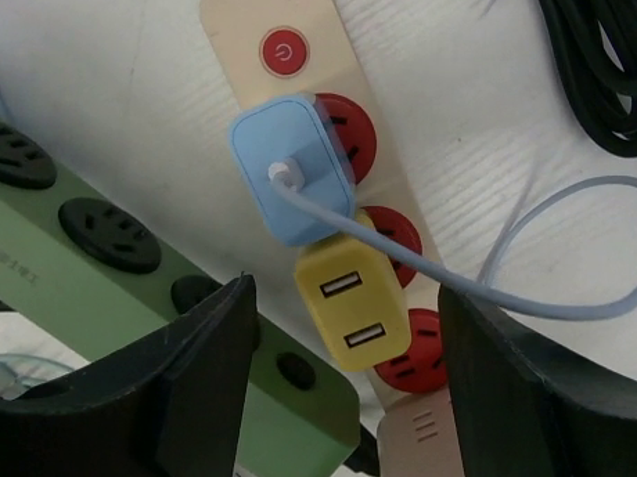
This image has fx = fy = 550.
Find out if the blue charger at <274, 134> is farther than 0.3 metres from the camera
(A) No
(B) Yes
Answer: A
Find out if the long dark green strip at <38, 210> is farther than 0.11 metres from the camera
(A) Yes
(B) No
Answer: A
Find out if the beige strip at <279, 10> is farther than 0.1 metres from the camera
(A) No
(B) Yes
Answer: B
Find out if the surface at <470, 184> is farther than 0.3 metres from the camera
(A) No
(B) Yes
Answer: A
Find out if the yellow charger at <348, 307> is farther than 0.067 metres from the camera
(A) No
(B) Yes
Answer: B
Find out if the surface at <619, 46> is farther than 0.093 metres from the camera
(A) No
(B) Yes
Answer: B
